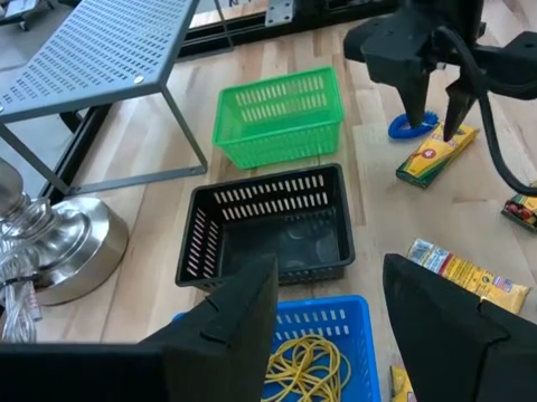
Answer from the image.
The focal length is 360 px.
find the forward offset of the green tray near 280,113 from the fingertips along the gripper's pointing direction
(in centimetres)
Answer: 41.1 centimetres
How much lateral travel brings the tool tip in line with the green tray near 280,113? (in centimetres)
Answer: 3.8 centimetres to the left
